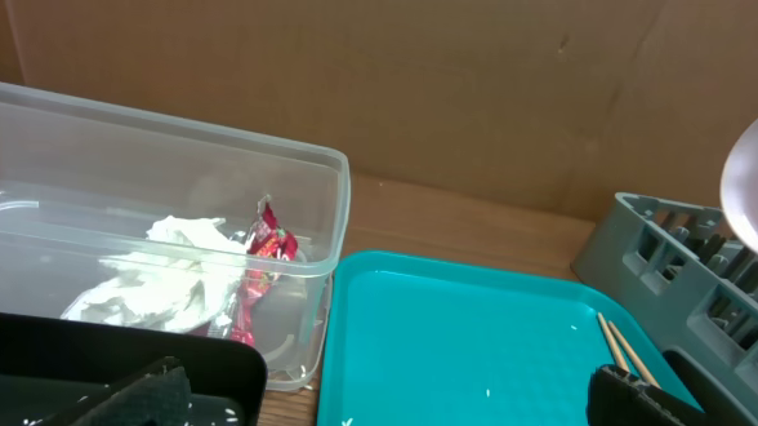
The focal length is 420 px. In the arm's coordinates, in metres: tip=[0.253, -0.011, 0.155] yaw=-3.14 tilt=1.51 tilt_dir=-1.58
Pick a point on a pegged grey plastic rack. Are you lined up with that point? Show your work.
Pegged grey plastic rack: pixel (708, 297)
Spot straight below the gripper: below the image
Error right in the image: about 0.298 m
Error up in the image: about 0.216 m
Image right, in the arm's axes = (cos(yaw), sin(yaw)) = (cos(-3.14), sin(-3.14)) = (-1.000, -0.002)
Image up, in the arm's axes = (-sin(yaw), cos(yaw)) = (0.002, -1.000)
Move = error right * image right + error up * image up = 0.298 * (-1.000, -0.002) + 0.216 * (0.002, -1.000) = (-0.298, -0.217) m
New position = tip + move = (0.253, -0.011) + (-0.298, -0.217) = (-0.045, -0.228) m
Distance to move = sqrt((-0.298)^2 + (-0.217)^2) = 0.369 m
Lined up (within 0.02 m)? 0.369 >= 0.02, so no
